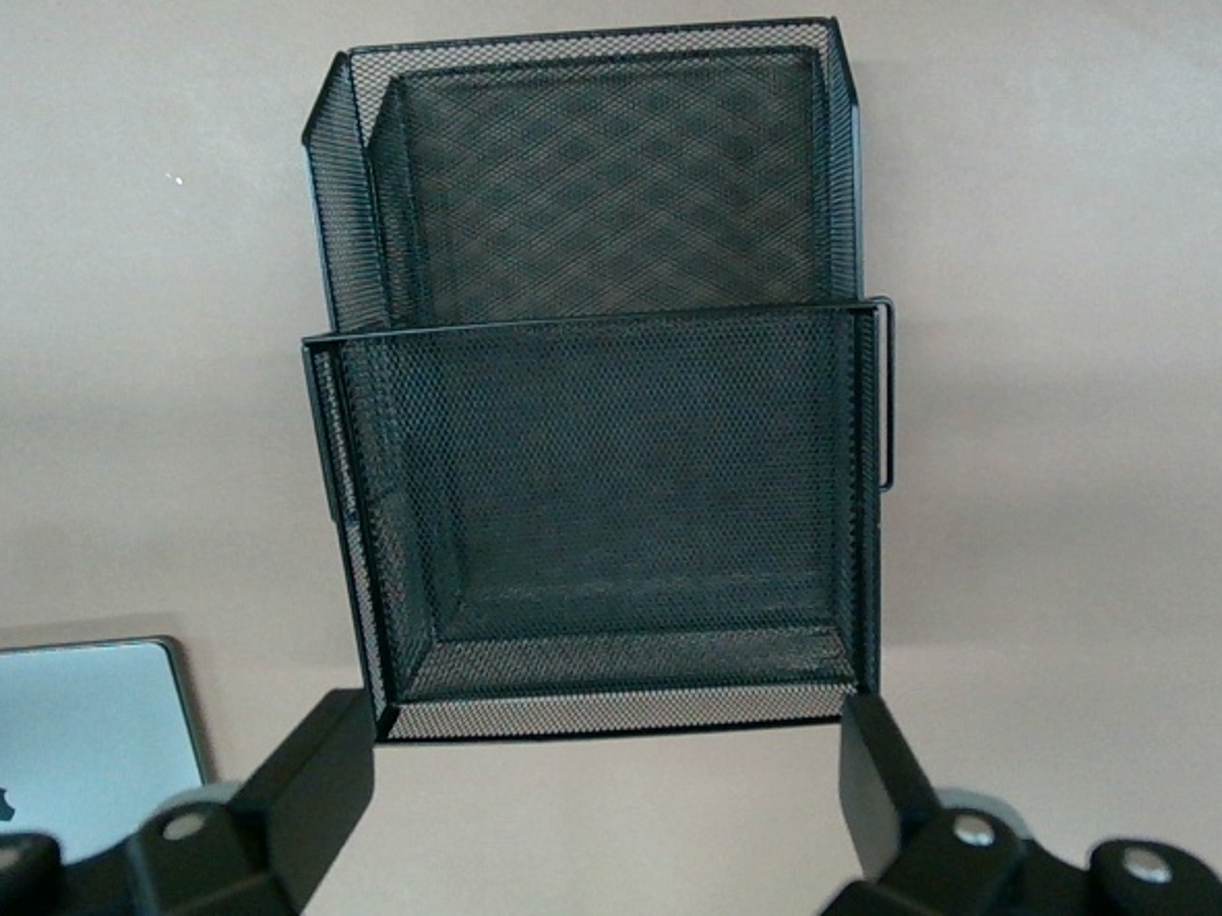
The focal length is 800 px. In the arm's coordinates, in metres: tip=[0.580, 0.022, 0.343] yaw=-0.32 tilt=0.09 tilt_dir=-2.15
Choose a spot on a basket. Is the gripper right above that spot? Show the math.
Basket: at (600, 462)
Where the gripper would land: (656, 411)
Gap right in the picture ~ -0.035 m
Gap up in the picture ~ -0.033 m
Picture right, in the arm's axes = (cos(yaw), sin(yaw)) = (cos(-0.32), sin(-0.32)) = (0.949, -0.315)
Picture up, in the arm's axes = (-sin(yaw), cos(yaw)) = (0.315, 0.949)
Move = gap right * picture right + gap up * picture up = -0.035 * (0.949, -0.315) + (-0.033) * (0.315, 0.949) = (-0.044, -0.020) m
New position = tip + move = (0.580, 0.022) + (-0.044, -0.020) = (0.536, 0.002) m
Length of the move = sqrt((-0.044)**2 + (-0.020)**2) = 0.048 m
Lined up (within 0.02 m)? 0.048 >= 0.02, so no
